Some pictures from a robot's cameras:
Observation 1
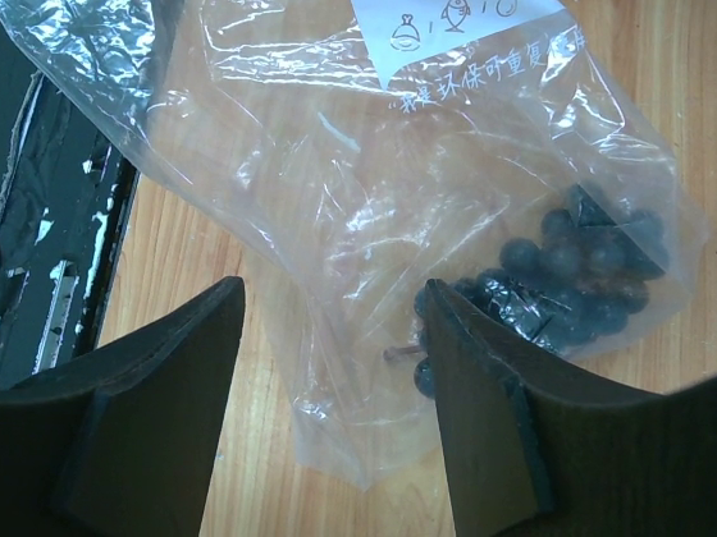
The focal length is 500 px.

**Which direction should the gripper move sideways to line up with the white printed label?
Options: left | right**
right

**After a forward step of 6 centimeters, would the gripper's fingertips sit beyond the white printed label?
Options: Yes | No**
No

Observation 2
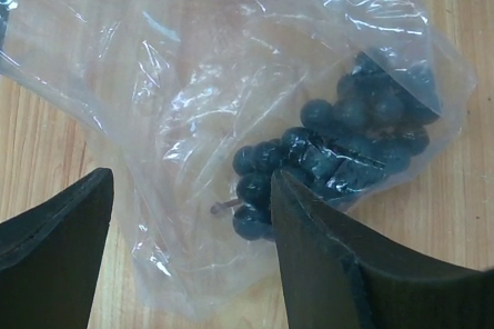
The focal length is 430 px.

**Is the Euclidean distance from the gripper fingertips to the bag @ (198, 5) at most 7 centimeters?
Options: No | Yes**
No

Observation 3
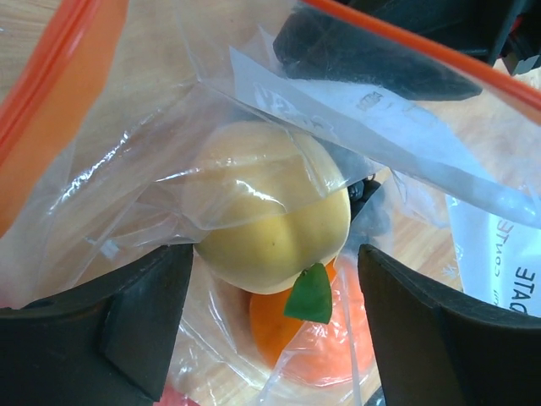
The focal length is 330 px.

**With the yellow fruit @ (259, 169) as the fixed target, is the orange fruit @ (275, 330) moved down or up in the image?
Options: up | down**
up

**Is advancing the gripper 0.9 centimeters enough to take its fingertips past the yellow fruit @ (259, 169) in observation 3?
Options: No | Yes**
No

